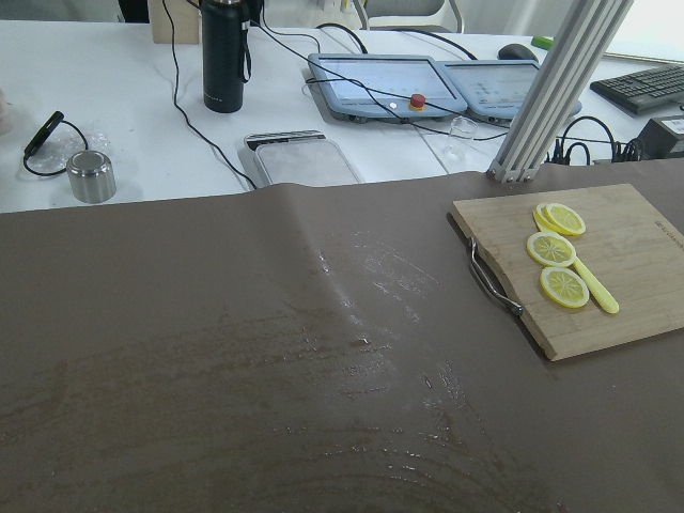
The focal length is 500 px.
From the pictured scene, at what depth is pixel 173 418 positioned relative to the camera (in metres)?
0.415

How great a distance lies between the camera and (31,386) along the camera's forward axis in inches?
16.14

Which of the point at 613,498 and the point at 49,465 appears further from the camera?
the point at 613,498

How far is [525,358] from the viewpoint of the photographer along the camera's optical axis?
52.7 cm

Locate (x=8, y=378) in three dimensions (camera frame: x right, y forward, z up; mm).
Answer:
(-277, 410, -99)

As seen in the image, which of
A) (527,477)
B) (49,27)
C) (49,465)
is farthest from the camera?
(49,27)

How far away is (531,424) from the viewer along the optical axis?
0.474 m

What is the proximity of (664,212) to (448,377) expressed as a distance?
0.516 m

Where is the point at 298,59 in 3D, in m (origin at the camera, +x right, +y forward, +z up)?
(-0.096, 1.089, 0.438)

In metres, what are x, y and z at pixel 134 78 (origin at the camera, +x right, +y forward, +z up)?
(-0.388, 0.924, 0.337)

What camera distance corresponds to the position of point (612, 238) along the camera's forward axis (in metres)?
0.668

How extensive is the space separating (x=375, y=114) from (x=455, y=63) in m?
0.337

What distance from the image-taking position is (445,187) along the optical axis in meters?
0.699

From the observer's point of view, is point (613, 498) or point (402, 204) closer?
point (613, 498)

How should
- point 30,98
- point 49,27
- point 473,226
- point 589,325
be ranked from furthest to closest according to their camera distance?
point 49,27
point 30,98
point 473,226
point 589,325

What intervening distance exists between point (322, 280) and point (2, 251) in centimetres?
32.2

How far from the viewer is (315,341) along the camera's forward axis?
1.610 feet

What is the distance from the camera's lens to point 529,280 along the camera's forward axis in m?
0.581

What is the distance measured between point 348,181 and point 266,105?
0.281 m

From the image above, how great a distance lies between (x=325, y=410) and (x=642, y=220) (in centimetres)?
55.4

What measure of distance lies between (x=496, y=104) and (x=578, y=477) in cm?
82.2

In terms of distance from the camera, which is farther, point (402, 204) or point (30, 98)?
point (30, 98)

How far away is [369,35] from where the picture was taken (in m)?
1.203
